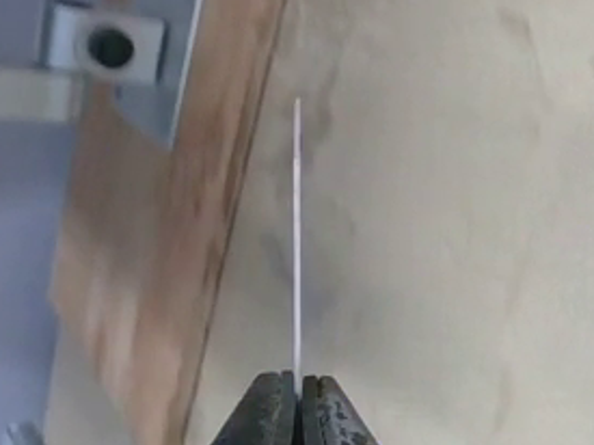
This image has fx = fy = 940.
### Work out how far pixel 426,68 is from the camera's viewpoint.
That's 0.37 m.

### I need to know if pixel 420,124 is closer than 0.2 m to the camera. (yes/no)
No

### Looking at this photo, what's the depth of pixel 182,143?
0.52 m or so.

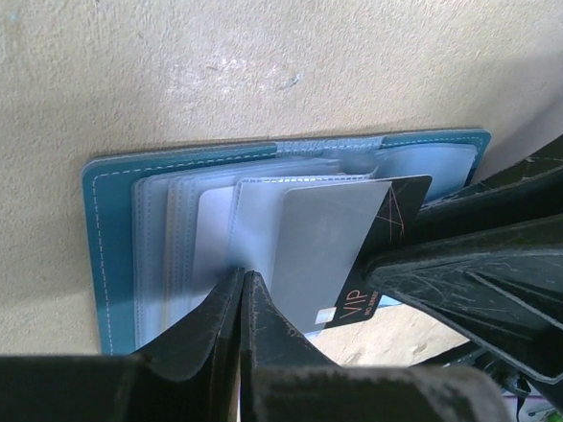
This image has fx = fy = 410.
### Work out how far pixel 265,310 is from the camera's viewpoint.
That's 0.10 m.

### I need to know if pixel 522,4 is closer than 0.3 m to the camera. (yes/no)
Yes

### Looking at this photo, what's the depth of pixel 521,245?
0.14 m or so.

